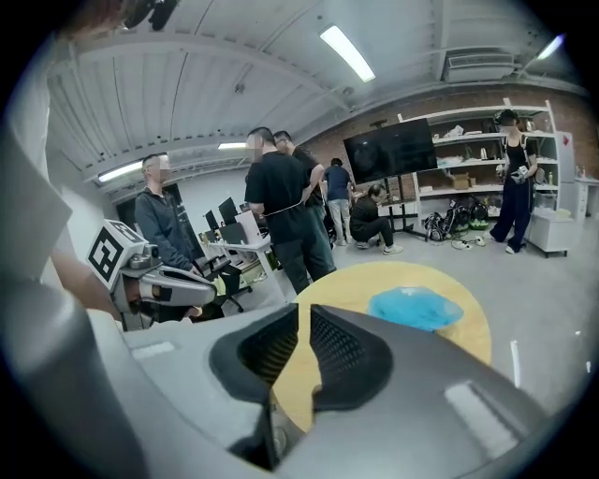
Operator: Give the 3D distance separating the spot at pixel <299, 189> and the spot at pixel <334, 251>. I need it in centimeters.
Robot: 160.5 cm.
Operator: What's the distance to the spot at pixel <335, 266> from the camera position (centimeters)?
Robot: 194.2 cm.
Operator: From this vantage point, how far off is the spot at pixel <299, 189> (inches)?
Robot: 40.6 in.
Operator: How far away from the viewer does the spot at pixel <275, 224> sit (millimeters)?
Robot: 980 mm.
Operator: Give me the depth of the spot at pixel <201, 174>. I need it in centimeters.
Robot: 359.5 cm.
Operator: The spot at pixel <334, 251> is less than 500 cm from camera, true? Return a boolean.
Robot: True
